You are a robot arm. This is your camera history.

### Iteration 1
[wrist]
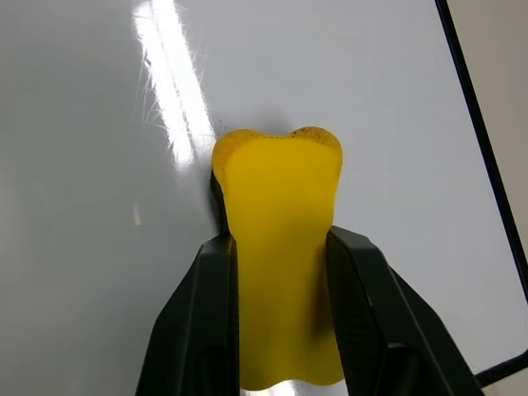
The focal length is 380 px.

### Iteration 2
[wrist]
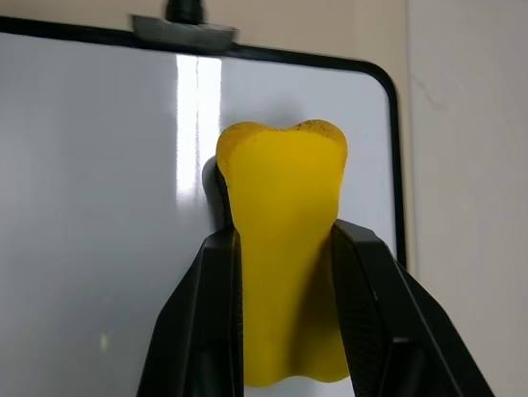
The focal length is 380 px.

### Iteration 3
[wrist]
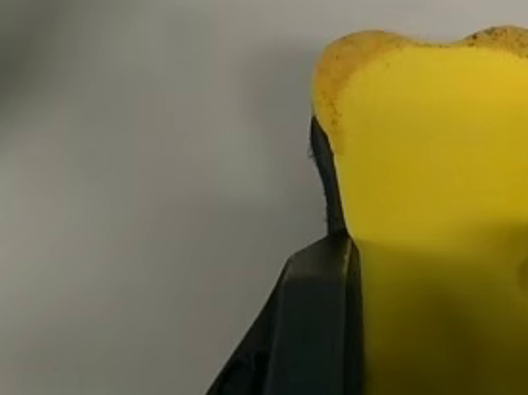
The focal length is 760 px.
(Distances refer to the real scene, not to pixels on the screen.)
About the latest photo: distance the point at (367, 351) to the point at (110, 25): 7 cm
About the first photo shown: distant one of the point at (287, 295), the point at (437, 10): the point at (437, 10)
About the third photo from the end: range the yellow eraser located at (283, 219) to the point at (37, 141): 7 cm
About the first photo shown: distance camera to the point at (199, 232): 11 cm
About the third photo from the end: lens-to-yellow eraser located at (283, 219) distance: 9 cm
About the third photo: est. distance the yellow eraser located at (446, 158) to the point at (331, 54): 2 cm
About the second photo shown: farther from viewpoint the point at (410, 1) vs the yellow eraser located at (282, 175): the point at (410, 1)
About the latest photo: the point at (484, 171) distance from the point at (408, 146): 1 cm
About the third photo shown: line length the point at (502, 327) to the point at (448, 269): 1 cm
